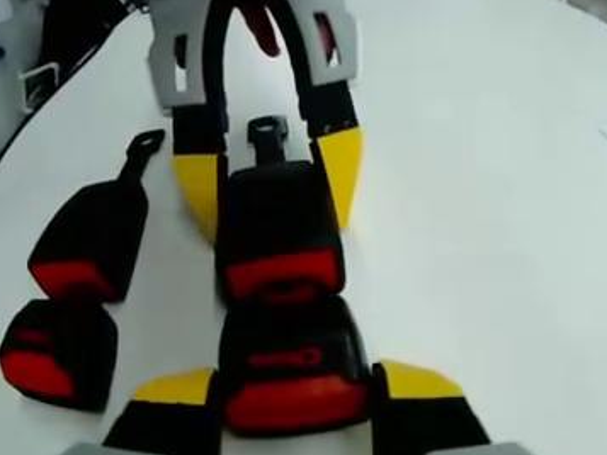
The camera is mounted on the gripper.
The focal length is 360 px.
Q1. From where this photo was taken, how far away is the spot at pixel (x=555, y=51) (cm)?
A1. 35.9

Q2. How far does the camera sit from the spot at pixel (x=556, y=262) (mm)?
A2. 151

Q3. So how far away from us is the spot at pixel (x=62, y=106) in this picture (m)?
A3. 0.348

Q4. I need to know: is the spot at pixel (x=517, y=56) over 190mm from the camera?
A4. Yes

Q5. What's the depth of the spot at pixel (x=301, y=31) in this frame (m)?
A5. 0.140

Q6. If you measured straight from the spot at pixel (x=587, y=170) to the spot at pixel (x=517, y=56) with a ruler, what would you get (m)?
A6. 0.221

